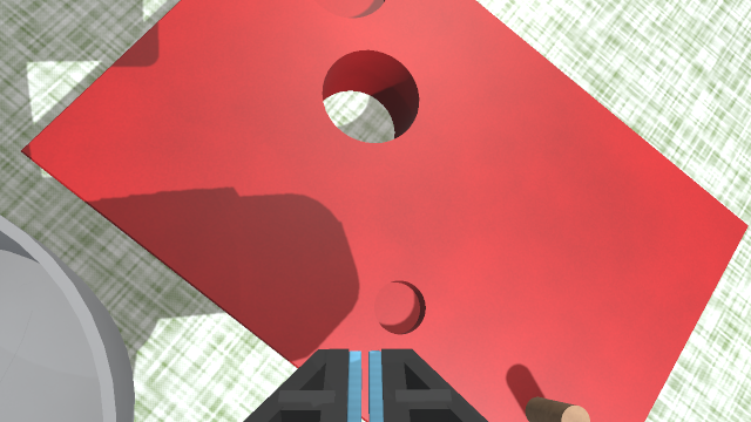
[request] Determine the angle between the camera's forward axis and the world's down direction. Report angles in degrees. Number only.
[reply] 17
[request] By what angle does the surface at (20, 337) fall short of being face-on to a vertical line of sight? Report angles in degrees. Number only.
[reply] 0
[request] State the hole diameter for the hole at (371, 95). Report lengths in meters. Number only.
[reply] 0.035
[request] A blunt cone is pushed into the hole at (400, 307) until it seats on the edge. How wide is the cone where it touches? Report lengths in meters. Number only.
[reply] 0.017
